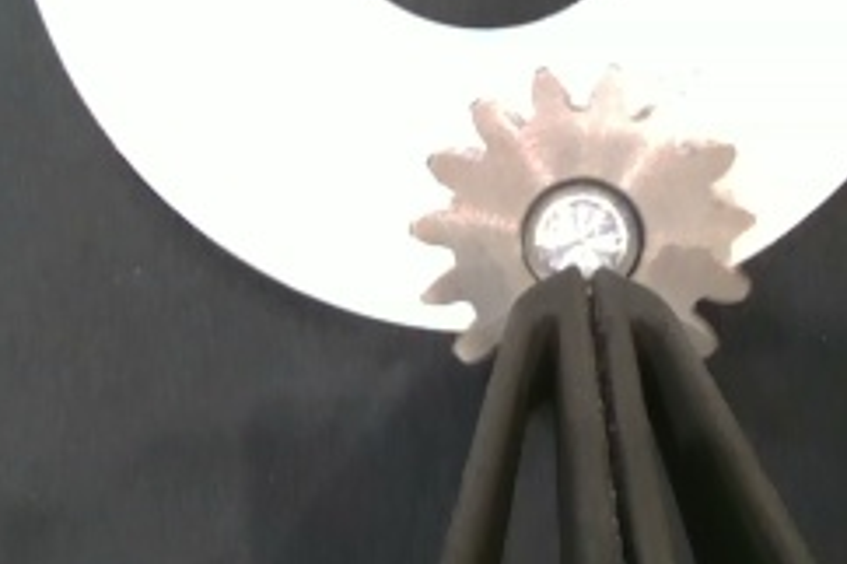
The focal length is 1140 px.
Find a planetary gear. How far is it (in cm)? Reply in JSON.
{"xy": [582, 239], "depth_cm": 13.7}
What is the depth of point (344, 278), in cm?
16.9
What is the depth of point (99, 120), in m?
0.17
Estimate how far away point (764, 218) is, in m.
0.16
